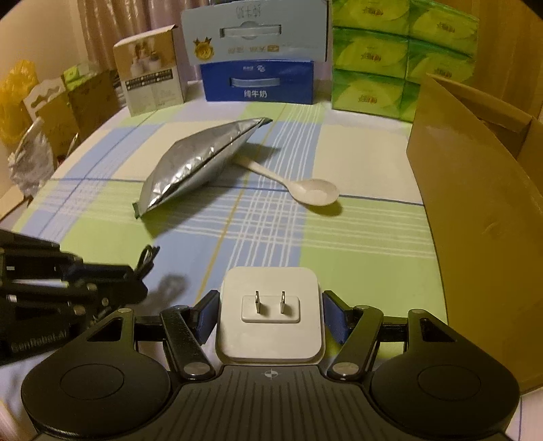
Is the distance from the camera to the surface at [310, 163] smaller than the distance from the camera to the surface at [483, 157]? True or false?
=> false
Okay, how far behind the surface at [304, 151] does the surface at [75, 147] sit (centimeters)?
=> 51.7 cm
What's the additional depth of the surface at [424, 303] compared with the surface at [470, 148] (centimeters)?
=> 3.5 cm
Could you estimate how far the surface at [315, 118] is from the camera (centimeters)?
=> 39.2 cm
